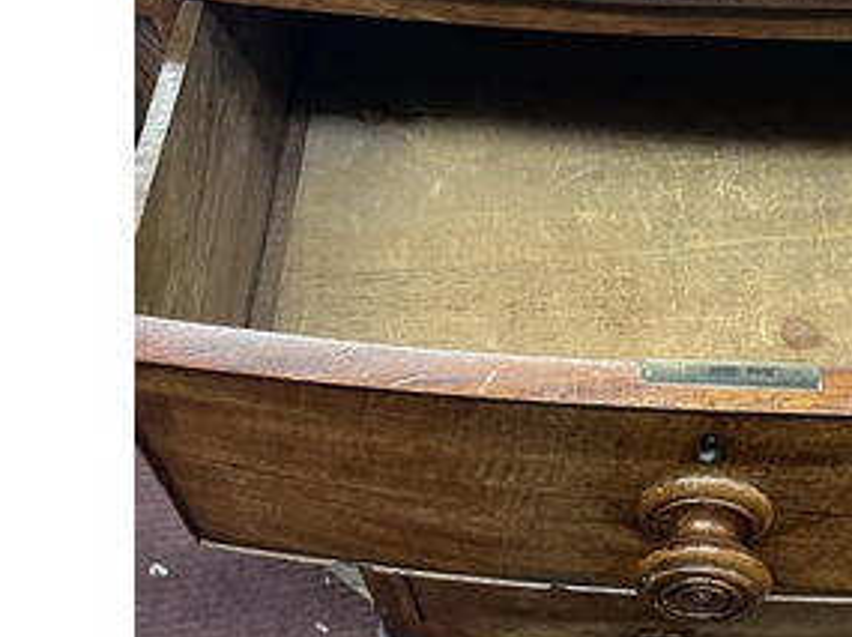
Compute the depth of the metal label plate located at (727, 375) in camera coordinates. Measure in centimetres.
roughly 72.3 cm
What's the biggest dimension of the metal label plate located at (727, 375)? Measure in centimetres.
roughly 7.0 cm
